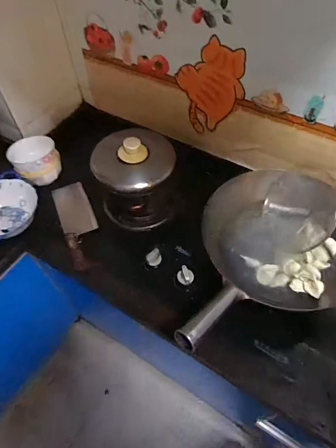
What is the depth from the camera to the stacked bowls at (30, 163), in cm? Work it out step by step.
Edge pixels: (6, 158), (60, 158)
Physical size across the view ≈ 16.4 cm
Size in pixels = 60 - 6 = 54 px
Focal length ≈ 320 px
Depth = focal length × physical size / size in pixels = 320 × 16.4 / 54 = 97.2 cm
